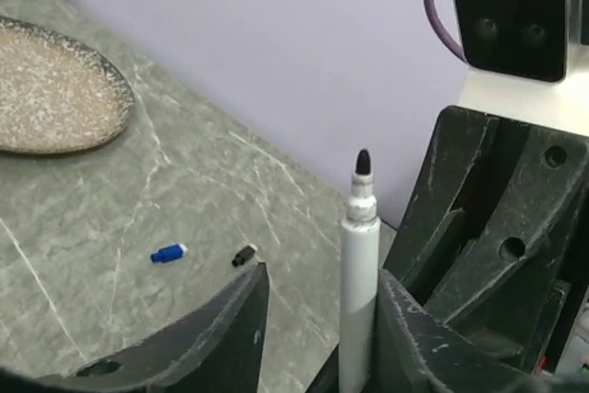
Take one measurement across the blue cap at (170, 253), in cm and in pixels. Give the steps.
Physical span ~ 3.7 cm
Edge pixels: (150, 259), (185, 249)
Span in the image = sqrt((185 - 150)**2 + (259 - 249)**2) = 36 px
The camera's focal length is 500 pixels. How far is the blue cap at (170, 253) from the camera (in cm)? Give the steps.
Distance = focal length * physical span / span in the image = 500 * 3.7 / 36 = 51.4 cm
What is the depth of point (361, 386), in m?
0.137
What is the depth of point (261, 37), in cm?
77.1
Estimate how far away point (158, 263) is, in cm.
52.3
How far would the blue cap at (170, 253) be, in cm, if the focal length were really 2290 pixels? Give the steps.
Distance = focal length * physical span / span in the image = 2290 * 3.7 / 36 = 235.4 cm
